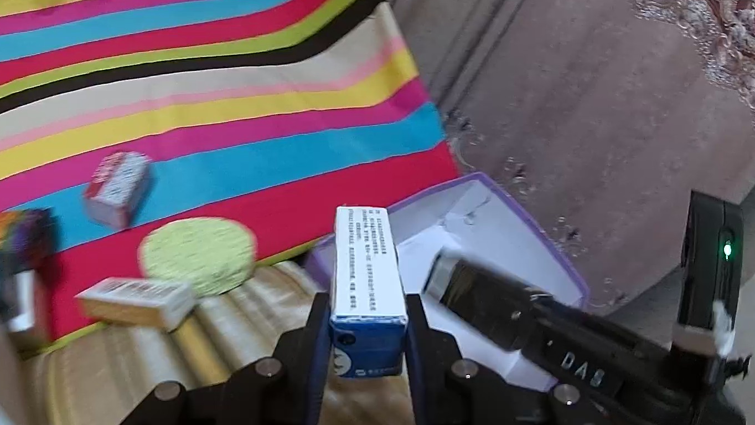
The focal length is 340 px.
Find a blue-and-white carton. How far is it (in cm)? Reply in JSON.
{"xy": [367, 281], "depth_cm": 12.0}
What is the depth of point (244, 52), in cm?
45.3
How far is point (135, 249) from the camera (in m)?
0.21
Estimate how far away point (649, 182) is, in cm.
72.3
